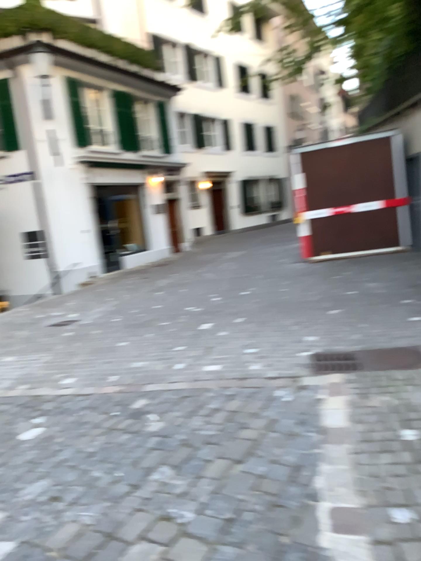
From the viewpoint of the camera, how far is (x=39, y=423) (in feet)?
11.3

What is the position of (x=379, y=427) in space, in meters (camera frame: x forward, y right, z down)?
(2.76, 1.01, 0.91)

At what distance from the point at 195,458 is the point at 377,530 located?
3.50 feet

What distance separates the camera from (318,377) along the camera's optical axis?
3.68 m

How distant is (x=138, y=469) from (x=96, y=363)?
7.31 ft

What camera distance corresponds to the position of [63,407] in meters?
3.69

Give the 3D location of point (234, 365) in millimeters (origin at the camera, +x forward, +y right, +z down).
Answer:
(4168, 226, 826)

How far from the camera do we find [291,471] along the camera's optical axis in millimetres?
2416

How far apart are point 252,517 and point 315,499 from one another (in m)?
0.32

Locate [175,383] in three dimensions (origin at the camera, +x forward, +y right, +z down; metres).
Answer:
(3.93, -0.29, 0.93)

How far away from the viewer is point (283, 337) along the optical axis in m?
4.77

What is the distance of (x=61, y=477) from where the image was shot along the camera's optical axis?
2623mm

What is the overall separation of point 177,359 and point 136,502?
227 centimetres

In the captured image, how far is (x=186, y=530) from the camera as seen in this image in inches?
81.1

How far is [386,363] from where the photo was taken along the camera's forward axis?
12.4ft

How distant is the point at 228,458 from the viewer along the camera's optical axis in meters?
2.62
